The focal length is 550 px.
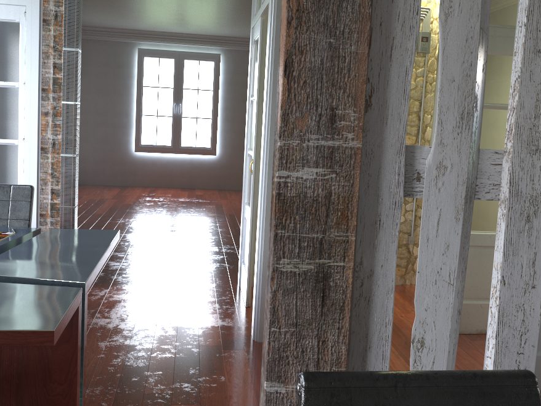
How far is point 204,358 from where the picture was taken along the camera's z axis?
3.32 m

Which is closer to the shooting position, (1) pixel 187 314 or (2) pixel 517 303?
(2) pixel 517 303

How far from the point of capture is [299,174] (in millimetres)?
1137

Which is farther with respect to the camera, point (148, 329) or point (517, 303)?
point (148, 329)

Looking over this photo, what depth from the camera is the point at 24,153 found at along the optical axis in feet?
13.5

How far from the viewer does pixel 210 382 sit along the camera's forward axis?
3.03 metres

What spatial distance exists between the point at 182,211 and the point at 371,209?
7.23 meters

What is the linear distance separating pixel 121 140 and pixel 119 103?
715 mm

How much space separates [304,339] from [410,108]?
397 centimetres

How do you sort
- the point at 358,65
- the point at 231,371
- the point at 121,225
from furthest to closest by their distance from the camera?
1. the point at 121,225
2. the point at 231,371
3. the point at 358,65

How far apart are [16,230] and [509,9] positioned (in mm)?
5234

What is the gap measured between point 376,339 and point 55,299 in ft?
4.89

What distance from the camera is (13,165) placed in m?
4.45

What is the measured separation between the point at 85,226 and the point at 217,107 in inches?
179

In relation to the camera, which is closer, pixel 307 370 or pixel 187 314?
pixel 307 370

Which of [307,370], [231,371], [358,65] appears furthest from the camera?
[231,371]

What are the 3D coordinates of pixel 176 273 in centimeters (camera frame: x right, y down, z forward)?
(-86, 64, 502)

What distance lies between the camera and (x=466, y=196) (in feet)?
4.09

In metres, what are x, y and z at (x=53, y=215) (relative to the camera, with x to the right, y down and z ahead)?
(-1.67, 0.09, 4.21)

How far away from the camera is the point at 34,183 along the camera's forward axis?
4.15 m

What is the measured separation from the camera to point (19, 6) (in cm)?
394

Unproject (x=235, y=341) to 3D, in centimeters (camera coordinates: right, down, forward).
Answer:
(-23, 89, 358)

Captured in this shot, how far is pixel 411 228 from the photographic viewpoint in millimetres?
4994
